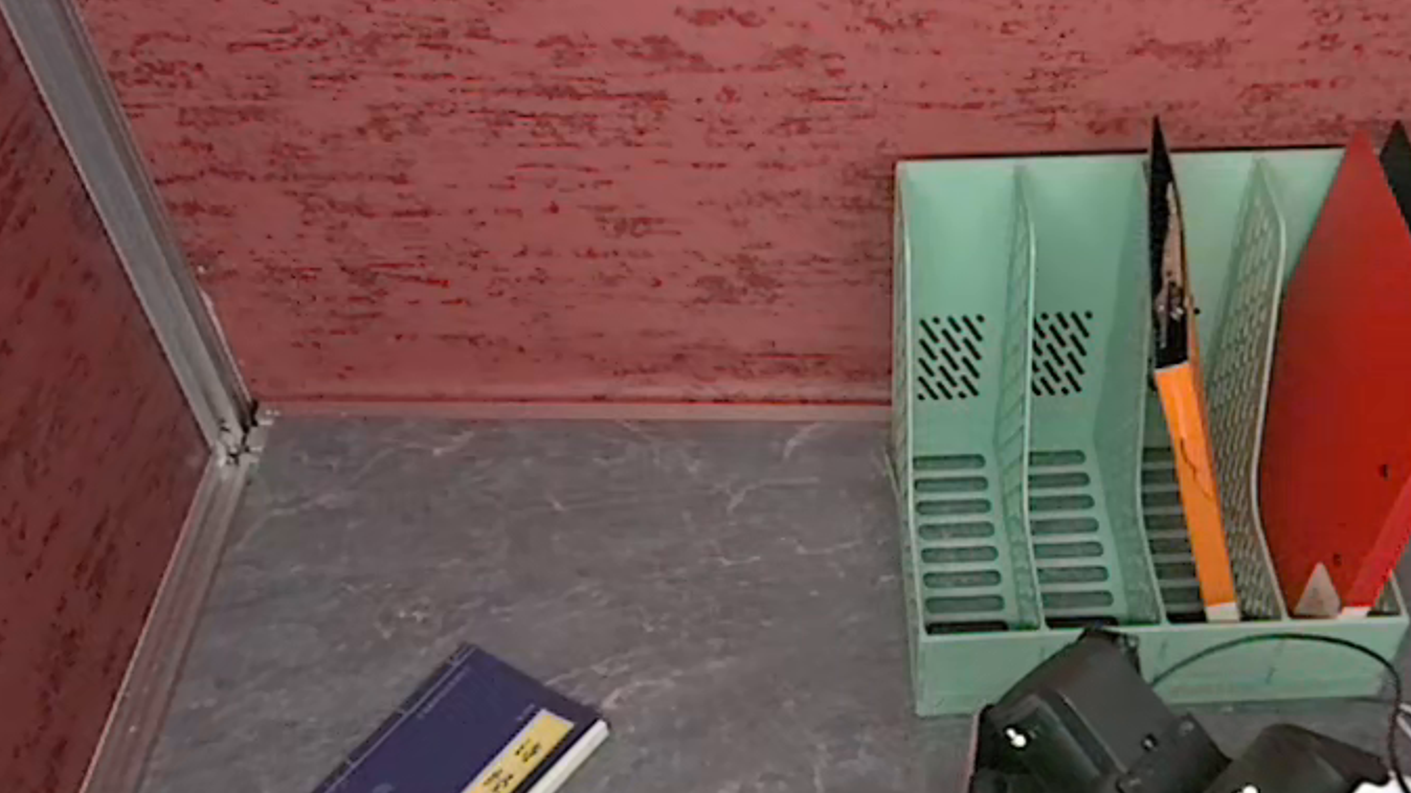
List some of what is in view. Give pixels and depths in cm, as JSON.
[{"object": "red folder", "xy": [1357, 371], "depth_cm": 99.9}, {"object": "orange folder", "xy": [1169, 266], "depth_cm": 90.1}]
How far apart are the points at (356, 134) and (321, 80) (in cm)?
4.5
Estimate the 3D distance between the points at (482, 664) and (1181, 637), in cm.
48.9
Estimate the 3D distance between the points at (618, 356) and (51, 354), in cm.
40.8
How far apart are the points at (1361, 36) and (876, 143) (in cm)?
33.3
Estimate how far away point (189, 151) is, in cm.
108.0
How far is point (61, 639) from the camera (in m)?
1.04
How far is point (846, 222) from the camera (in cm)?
112.2
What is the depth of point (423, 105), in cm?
104.8
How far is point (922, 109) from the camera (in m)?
1.05
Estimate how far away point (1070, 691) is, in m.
0.64
